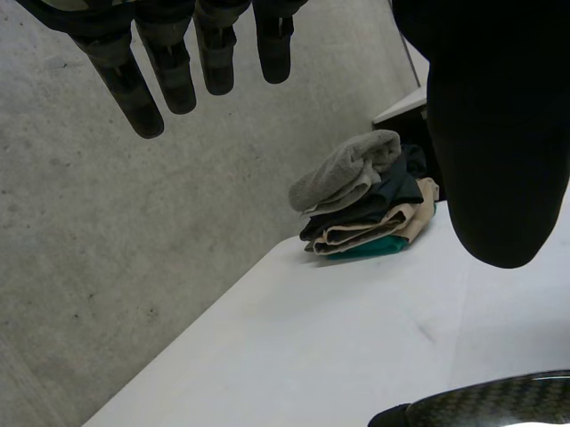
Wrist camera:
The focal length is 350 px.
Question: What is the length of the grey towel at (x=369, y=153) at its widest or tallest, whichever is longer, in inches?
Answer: 9.2

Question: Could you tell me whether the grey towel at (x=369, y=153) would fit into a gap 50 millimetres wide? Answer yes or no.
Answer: no

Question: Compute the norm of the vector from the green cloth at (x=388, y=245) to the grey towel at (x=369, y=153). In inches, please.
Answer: 6.5

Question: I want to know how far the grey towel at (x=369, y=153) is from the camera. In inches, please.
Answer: 24.2

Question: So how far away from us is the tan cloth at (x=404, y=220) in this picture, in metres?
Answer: 0.575

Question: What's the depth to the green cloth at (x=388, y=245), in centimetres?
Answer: 61.4

